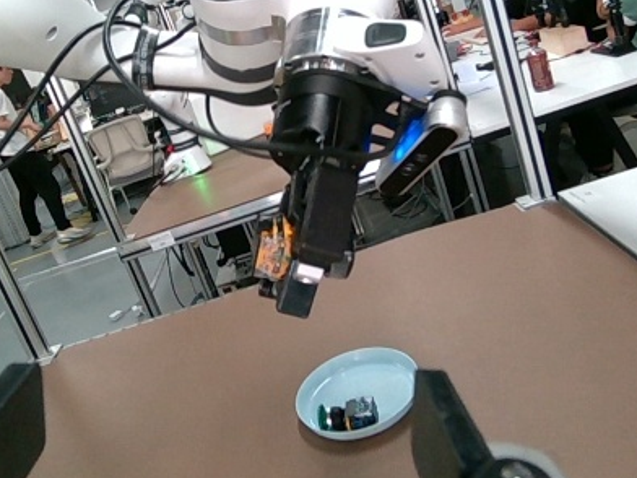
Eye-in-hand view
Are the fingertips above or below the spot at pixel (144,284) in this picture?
Below.

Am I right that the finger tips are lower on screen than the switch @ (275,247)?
Yes.

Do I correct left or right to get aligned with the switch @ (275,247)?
Right.

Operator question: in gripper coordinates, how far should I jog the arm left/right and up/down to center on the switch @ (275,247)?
Right: 1.4 cm, then down: 4.5 cm.

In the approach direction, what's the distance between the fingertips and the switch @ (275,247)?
~29.4 cm.

